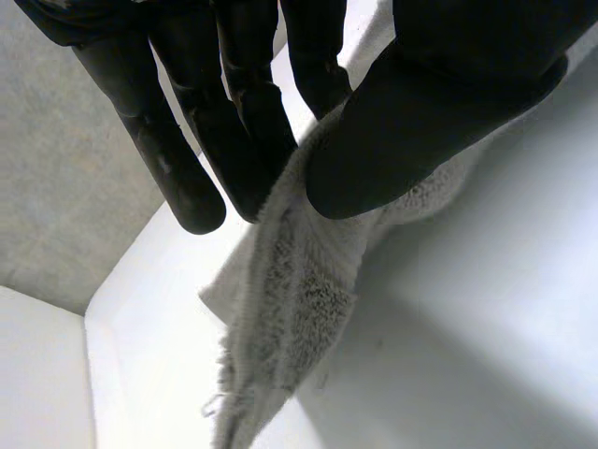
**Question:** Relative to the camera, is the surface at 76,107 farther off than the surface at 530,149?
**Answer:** yes

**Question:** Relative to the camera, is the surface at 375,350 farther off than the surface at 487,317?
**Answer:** yes

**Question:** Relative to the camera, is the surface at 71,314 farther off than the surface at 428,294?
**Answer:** yes

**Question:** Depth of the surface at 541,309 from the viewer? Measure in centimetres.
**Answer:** 21.2 centimeters

